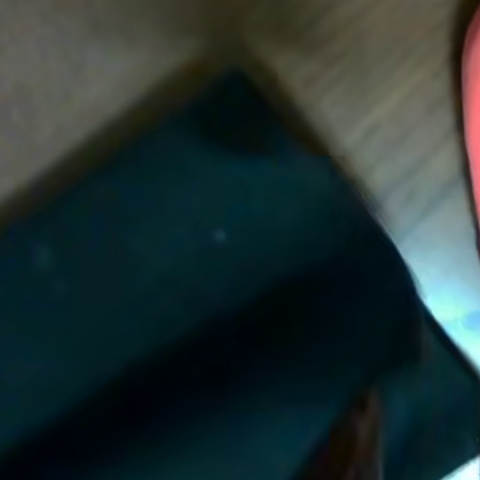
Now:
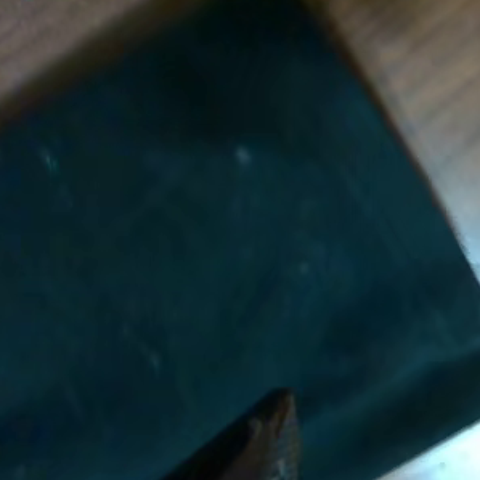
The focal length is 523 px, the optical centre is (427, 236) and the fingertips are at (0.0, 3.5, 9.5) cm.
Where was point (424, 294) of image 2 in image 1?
[397, 347]
